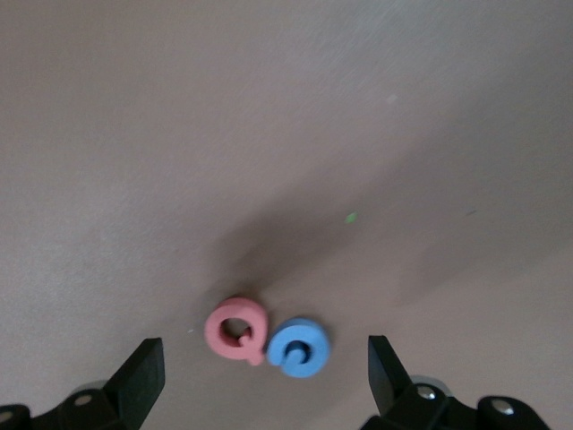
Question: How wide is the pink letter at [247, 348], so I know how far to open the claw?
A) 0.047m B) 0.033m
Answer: B) 0.033m

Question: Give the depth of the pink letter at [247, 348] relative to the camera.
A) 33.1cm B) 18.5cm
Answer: B) 18.5cm

